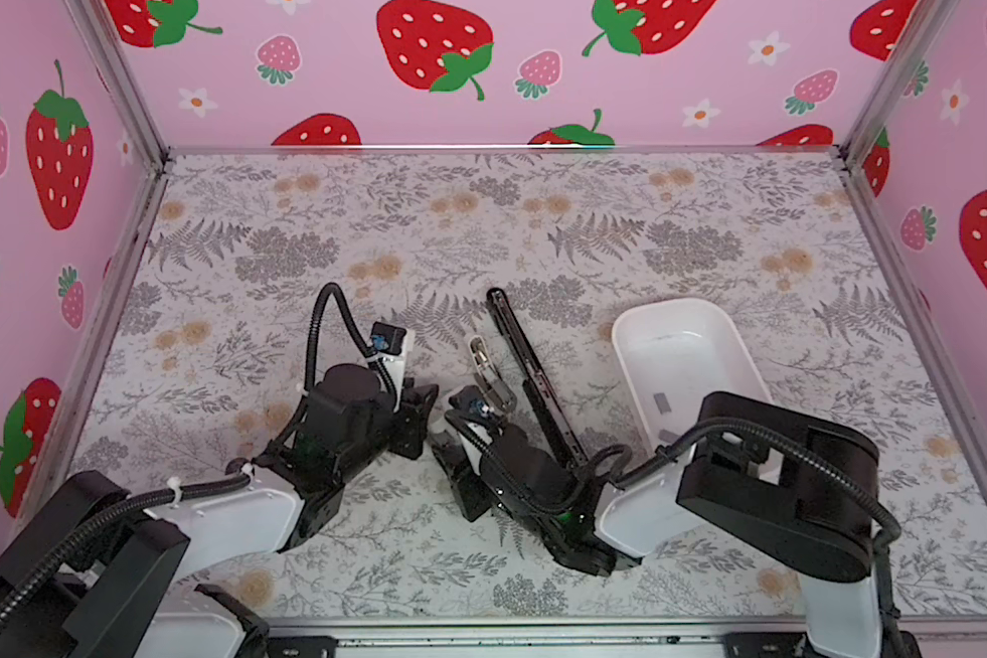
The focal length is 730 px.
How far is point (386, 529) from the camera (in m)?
0.853
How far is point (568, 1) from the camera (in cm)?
106.6
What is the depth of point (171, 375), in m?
0.983
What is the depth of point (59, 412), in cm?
99.3
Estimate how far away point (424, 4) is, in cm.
106.9
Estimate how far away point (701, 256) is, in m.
1.104
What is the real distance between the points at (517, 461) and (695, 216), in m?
0.593
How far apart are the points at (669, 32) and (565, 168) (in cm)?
26.6
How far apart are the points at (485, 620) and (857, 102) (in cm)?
97.5
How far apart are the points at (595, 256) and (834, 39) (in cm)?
49.3
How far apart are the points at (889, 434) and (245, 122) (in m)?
1.047
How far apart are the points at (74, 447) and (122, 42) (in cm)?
58.1
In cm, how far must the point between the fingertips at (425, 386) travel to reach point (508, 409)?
12.0
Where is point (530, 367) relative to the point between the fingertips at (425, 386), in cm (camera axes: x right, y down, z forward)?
13.5, -1.2, 5.8
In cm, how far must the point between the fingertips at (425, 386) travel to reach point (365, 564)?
20.8
